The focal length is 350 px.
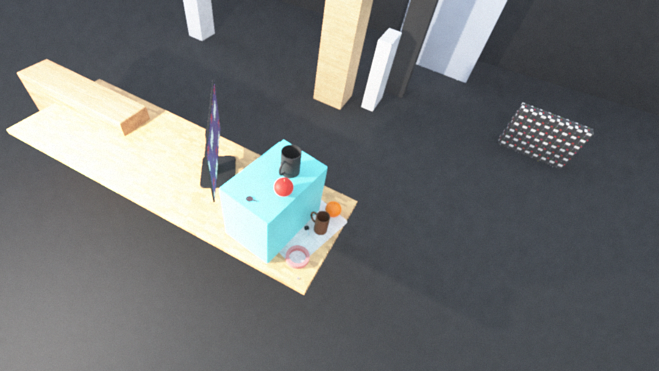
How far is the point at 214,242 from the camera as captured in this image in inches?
61.34

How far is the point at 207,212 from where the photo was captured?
1652 millimetres

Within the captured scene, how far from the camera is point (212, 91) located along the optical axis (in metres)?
1.626

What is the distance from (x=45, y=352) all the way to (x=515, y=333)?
100.78 inches

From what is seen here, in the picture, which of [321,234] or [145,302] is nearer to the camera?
[321,234]

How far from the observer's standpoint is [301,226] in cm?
164.1

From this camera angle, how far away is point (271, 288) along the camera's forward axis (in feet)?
6.911

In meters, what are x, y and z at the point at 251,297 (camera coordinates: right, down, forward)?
(-0.457, 0.654, 2.053)

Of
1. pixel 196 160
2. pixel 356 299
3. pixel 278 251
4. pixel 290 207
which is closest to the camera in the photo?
pixel 290 207

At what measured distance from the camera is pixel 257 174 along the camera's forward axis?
1.432m

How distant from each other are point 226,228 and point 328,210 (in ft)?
1.550

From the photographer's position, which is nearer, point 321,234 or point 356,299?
point 321,234

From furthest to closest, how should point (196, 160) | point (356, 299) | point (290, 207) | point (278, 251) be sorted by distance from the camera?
point (356, 299) → point (196, 160) → point (278, 251) → point (290, 207)

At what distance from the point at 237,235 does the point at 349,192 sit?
1.270 meters

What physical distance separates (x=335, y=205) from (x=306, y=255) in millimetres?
282

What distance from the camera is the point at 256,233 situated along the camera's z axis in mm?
1403

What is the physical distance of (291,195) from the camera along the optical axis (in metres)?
1.389

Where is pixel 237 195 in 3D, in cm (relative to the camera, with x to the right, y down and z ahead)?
(-35.4, 3.8, 135.2)

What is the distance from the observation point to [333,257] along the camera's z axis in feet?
7.534

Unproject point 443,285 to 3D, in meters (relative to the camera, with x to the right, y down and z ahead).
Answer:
(0.738, 0.648, 2.274)

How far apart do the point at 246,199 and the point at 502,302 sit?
6.016 ft

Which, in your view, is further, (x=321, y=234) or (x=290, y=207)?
(x=321, y=234)

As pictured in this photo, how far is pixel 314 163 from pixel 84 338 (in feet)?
4.931
